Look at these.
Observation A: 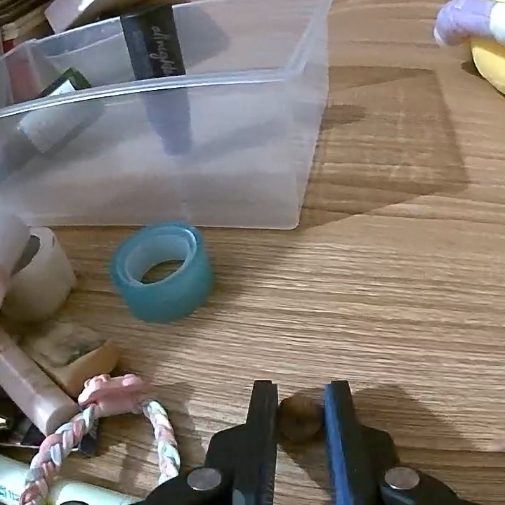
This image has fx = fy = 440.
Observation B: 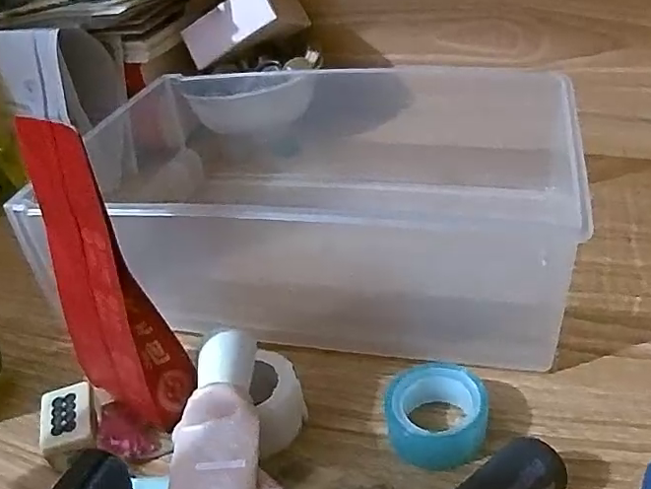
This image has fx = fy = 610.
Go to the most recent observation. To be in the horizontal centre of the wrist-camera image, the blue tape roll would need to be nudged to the left.
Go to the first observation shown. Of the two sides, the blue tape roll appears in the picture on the left.
